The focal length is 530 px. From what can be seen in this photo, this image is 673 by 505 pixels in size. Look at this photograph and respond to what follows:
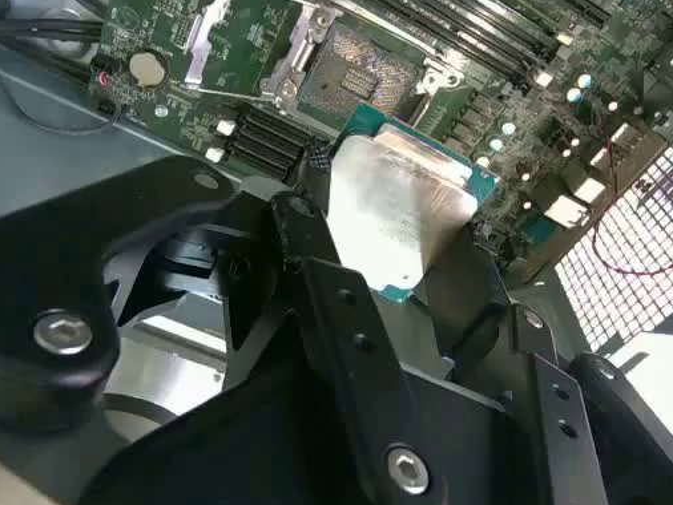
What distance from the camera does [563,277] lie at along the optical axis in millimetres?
326

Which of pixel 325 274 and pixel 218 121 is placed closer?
pixel 325 274

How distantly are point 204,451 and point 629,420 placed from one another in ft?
0.276

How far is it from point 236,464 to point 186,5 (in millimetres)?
287

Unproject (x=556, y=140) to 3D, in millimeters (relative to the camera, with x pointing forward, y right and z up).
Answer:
(318, 135, 69)

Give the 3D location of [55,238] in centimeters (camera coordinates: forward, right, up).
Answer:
(7.5, -3.9, 0.2)

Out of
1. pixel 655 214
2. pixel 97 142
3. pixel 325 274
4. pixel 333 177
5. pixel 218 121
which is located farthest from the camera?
pixel 218 121

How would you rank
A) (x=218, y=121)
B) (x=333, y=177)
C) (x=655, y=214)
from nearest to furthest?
(x=333, y=177)
(x=655, y=214)
(x=218, y=121)

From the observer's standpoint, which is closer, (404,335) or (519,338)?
(519,338)

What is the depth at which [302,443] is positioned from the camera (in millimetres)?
68

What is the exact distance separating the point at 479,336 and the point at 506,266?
25.8 centimetres

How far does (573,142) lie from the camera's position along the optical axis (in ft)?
1.024

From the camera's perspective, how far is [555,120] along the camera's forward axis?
316mm

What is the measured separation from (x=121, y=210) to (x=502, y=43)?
0.265m

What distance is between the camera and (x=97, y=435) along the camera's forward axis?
6.3 centimetres

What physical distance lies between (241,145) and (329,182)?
216 millimetres

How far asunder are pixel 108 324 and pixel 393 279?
0.094 meters

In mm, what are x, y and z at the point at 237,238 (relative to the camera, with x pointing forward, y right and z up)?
(104, -19, 3)

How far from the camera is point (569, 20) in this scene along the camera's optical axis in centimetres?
28.0

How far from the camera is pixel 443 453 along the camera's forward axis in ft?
0.244

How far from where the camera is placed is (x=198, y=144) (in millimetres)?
340

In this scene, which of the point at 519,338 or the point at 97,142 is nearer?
the point at 519,338

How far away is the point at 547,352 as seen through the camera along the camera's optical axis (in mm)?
108
